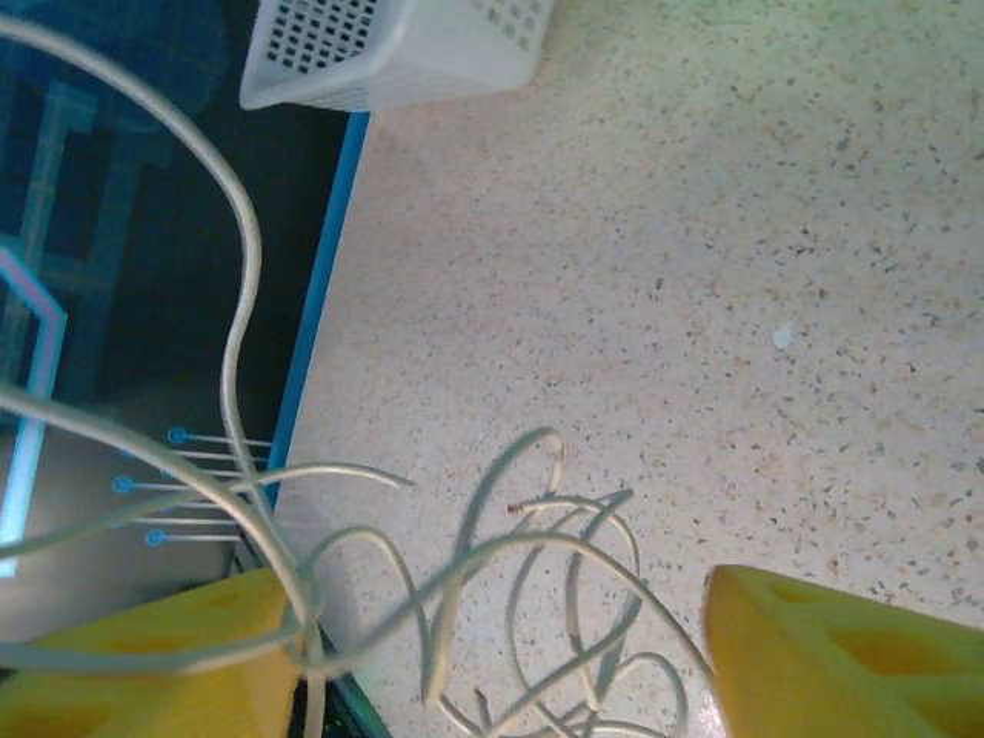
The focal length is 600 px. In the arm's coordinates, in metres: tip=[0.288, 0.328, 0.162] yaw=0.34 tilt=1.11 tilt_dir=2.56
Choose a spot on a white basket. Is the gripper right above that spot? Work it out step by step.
White basket: at (489, 53)
Spot straight below the gripper: (882, 588)
Gap right in the picture: about -0.124 m
Gap up in the picture: about 0.282 m
Picture right, in the arm's axes = (cos(yaw), sin(yaw)) = (cos(0.34), sin(0.34)) = (0.943, 0.333)
Picture up, in the arm's axes = (-sin(yaw), cos(yaw)) = (-0.333, 0.943)
Move = gap right * picture right + gap up * picture up = -0.124 * (0.943, 0.333) + 0.282 * (-0.333, 0.943) = (-0.211, 0.225) m
Target = tip + move = (0.288, 0.328) + (-0.211, 0.225) = (0.077, 0.553) m
Length of the move = sqrt((-0.211)^2 + 0.225^2) = 0.308 m
Lined up (within 0.02 m)? 0.308 >= 0.02, so no
